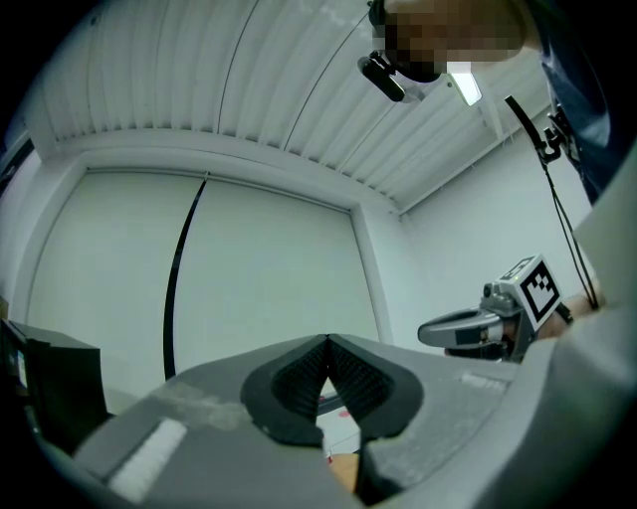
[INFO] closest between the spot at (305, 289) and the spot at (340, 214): The spot at (305, 289)
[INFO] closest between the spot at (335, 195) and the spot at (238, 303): The spot at (238, 303)
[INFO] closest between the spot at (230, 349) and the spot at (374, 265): The spot at (230, 349)
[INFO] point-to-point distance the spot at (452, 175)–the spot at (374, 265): 1.79m
